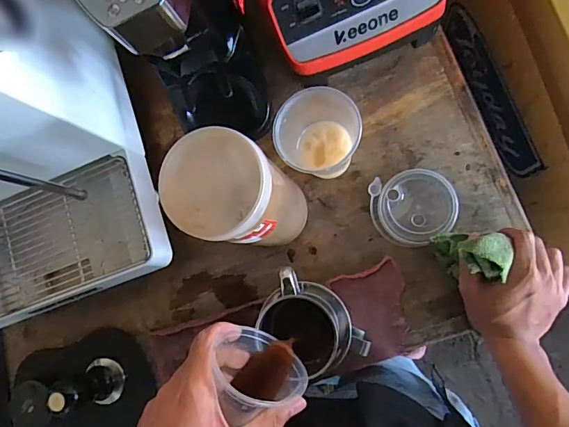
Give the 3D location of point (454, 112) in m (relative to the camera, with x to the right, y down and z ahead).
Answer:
(0.202, -0.120, 0.510)

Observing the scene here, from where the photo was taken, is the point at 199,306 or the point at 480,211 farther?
the point at 199,306

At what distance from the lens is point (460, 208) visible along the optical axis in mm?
491

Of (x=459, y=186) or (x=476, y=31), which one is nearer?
(x=459, y=186)

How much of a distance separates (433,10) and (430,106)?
0.353 feet

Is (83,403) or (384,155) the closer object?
(384,155)

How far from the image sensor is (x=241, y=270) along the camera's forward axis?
1.776 feet

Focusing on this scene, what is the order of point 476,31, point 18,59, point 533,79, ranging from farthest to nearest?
point 476,31 → point 533,79 → point 18,59

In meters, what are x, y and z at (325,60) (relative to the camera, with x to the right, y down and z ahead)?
(0.045, -0.167, 0.470)

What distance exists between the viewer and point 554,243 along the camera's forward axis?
0.620 m

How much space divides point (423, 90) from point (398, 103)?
1.29 inches

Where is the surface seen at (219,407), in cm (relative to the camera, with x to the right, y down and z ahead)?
(-4.3, 12.8, 28.4)

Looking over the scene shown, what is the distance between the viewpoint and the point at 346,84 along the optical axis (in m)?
0.540

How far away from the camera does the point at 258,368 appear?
0.366 metres

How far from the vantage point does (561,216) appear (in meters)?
0.592

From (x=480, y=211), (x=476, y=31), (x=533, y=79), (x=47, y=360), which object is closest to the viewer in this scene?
(x=480, y=211)

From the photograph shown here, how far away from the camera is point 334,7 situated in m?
0.434

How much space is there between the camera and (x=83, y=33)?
0.514 meters

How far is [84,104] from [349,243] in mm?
336

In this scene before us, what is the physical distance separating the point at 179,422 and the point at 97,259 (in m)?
0.341

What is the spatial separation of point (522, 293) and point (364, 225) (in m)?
0.179

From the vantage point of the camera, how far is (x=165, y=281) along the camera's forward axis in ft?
1.852

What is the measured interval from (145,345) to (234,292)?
138mm
